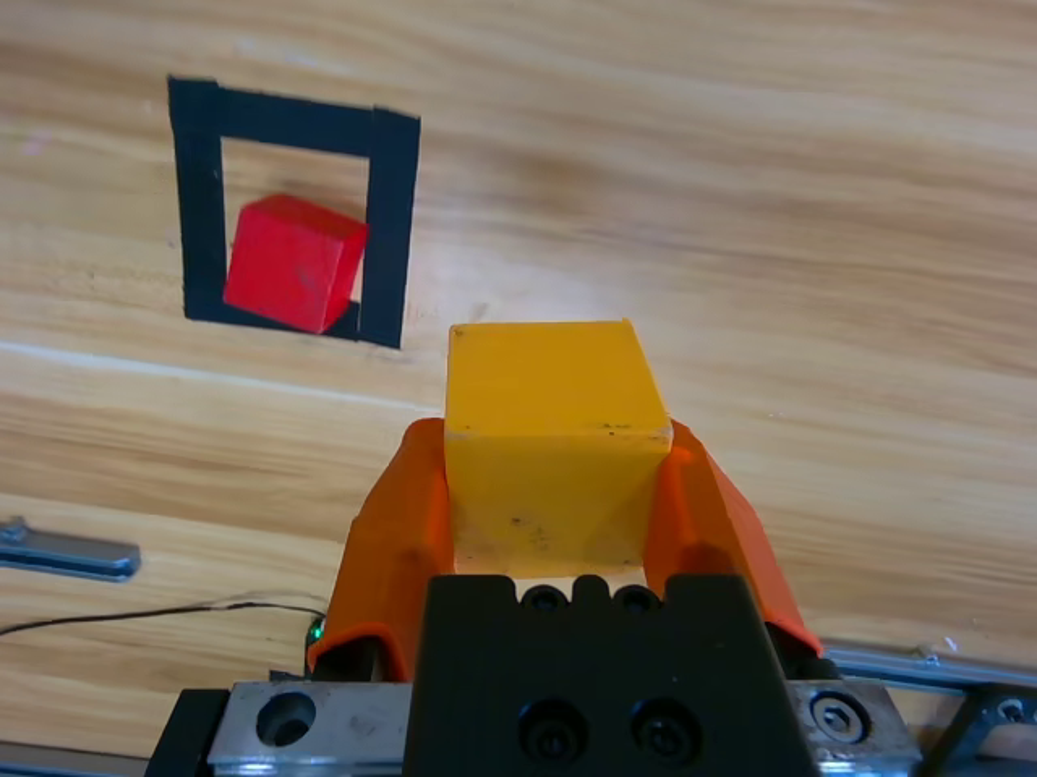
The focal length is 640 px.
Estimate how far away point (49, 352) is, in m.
0.306
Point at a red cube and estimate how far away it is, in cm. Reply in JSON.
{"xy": [297, 254], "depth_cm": 24.2}
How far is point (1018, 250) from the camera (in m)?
0.273
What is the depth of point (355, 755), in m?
0.072
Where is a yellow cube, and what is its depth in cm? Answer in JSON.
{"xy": [559, 433], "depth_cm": 11.7}
